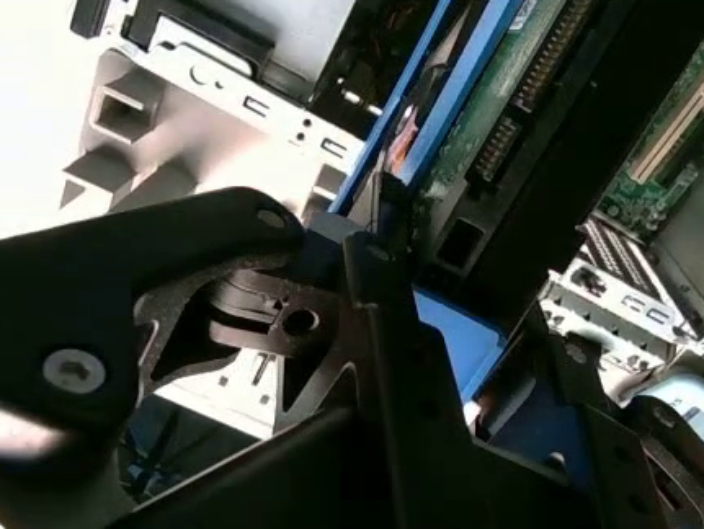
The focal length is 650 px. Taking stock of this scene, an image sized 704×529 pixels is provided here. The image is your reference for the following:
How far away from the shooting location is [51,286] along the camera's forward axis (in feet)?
0.259

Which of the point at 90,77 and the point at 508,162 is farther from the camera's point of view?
the point at 90,77

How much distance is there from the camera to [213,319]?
110mm

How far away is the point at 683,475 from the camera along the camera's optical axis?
0.352ft

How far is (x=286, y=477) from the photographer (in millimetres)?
75

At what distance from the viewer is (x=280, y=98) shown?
0.284 metres

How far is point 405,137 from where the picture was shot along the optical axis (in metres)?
0.197

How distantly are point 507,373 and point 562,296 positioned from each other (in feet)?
0.800

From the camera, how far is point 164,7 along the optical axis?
0.907ft

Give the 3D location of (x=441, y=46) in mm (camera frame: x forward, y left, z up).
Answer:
(217, -30, 73)

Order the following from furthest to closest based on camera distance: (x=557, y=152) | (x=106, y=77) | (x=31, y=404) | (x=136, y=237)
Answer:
(x=106, y=77)
(x=557, y=152)
(x=136, y=237)
(x=31, y=404)

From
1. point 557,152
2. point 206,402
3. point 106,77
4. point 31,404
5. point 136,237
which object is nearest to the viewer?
point 31,404

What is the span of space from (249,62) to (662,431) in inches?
8.93

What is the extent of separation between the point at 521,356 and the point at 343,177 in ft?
1.080

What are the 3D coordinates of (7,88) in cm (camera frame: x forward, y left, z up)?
(47.7, 24.5, 12.5)

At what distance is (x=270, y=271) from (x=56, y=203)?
0.458 metres

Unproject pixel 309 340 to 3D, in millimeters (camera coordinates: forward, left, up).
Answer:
(116, 7, -14)

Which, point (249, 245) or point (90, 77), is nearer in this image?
point (249, 245)

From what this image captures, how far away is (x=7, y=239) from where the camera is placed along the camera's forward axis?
3.26 inches

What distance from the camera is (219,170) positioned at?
48.2 centimetres

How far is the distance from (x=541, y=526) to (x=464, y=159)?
76 millimetres

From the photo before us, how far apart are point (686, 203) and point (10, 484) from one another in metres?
0.459
